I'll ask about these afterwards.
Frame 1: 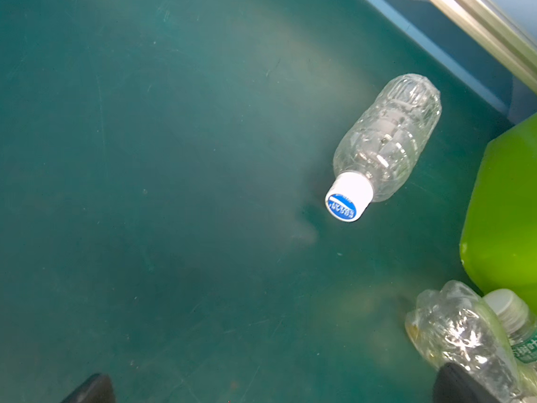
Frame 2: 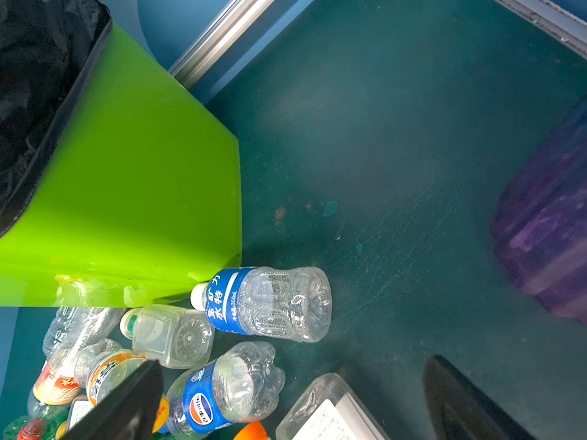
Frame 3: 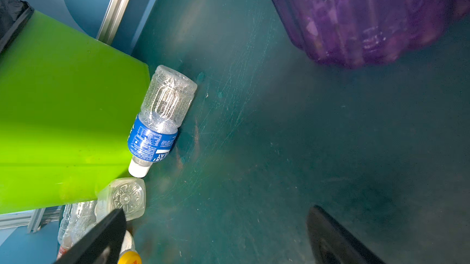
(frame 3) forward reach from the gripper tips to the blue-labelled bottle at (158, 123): 6.1 in.
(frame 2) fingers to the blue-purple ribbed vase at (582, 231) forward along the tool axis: 1.1 in.
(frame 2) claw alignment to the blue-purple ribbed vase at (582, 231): Right by 4.6 in, up by 1.4 in.
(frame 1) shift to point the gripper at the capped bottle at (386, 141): Right by 3.5 in, up by 0.5 in.
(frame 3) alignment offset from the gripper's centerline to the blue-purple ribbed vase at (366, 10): Right by 2.9 in, up by 3.5 in.
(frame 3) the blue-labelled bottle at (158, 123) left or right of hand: Left.
